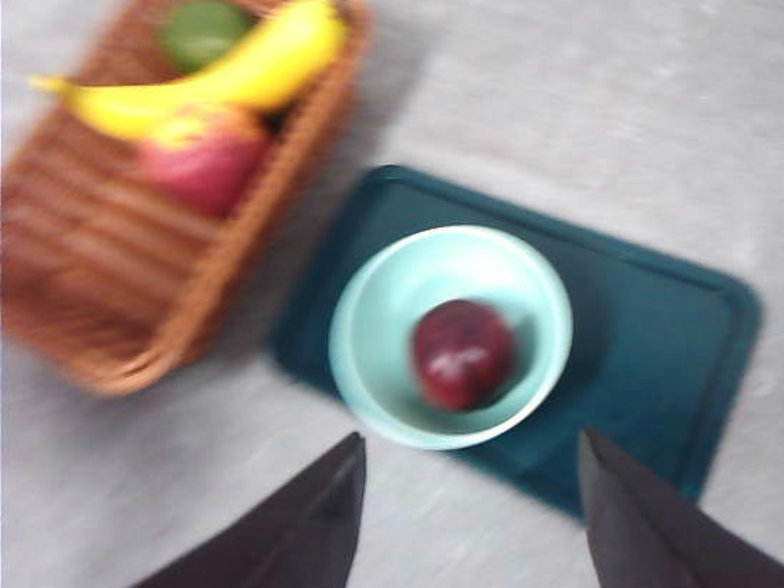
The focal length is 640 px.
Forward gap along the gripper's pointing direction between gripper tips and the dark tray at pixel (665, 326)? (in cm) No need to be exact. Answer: 23 cm.
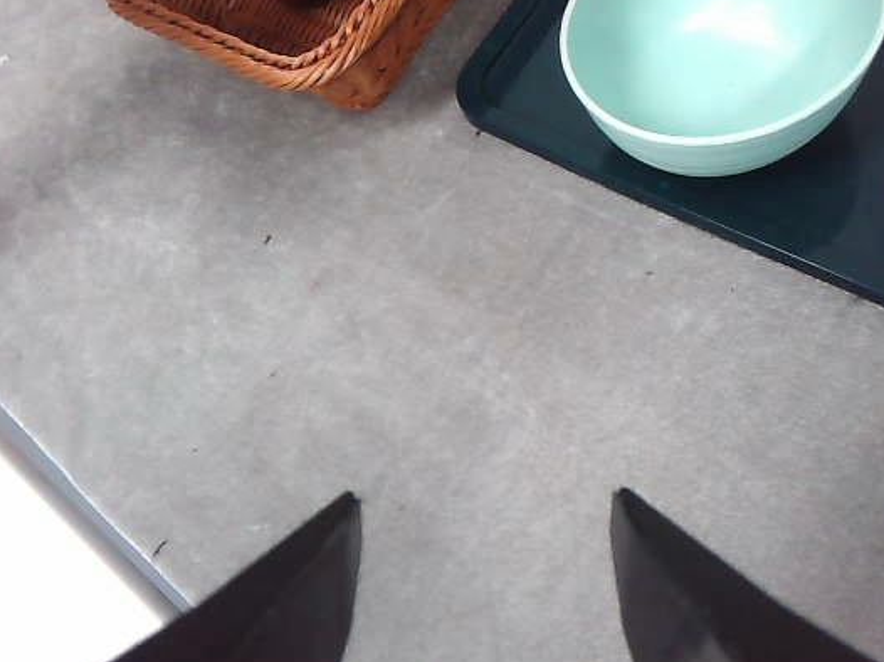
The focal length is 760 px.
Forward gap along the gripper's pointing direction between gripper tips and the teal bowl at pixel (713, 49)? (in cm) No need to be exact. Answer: 27 cm.
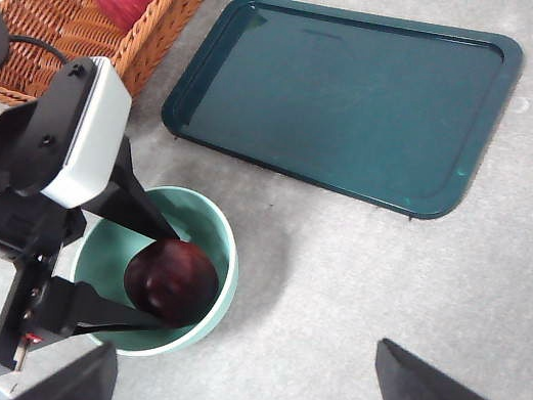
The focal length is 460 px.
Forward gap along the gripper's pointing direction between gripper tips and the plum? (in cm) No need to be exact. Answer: 17 cm.
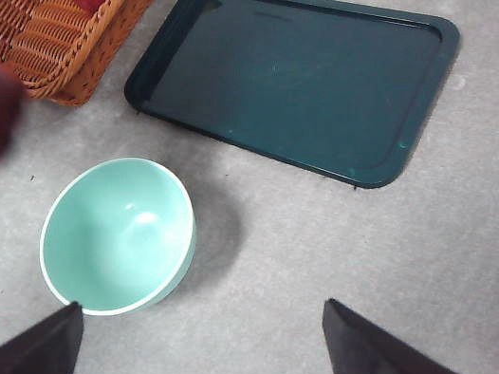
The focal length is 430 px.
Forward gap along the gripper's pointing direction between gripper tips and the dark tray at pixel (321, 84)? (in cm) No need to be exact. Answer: 28 cm.
